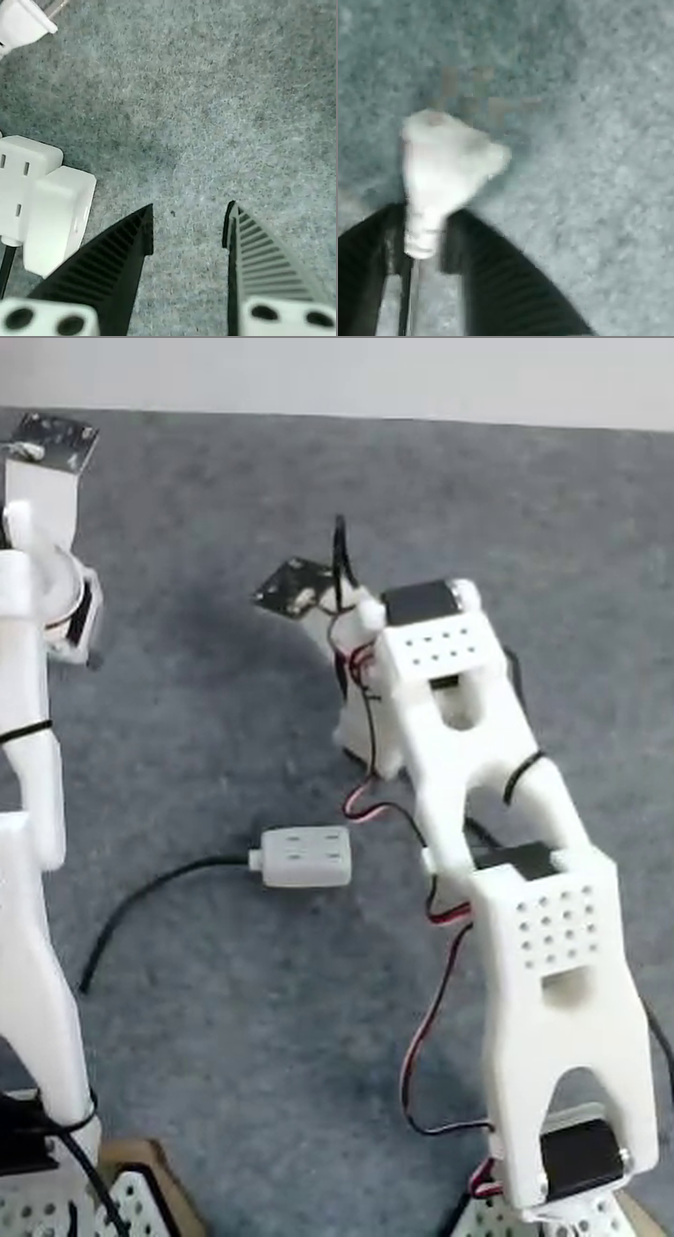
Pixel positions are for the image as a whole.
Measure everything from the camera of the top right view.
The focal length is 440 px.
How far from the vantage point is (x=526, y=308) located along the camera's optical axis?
8.9 centimetres

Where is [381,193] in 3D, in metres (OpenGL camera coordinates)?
(-0.041, -0.009, -0.141)

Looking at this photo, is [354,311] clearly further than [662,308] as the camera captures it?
No

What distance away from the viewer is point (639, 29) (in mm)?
134

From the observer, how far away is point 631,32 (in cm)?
13.4

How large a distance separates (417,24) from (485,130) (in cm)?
3.8

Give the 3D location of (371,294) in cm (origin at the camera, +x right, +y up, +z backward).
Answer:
(-3.0, -2.8, -9.8)

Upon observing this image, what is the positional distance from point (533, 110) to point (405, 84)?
4.0 cm

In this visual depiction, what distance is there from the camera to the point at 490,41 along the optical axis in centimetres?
12.7

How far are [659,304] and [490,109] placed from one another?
0.330 feet

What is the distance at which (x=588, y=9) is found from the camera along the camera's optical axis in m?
0.129

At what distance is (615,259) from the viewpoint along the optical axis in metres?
0.165

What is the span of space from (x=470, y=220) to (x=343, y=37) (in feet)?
0.205

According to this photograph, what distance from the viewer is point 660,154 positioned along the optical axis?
15.2 centimetres

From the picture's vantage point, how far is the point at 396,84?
4.98 inches

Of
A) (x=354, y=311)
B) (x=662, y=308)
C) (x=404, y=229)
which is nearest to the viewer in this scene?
(x=354, y=311)

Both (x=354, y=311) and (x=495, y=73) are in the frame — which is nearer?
(x=354, y=311)

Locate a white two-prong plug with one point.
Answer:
(442, 158)
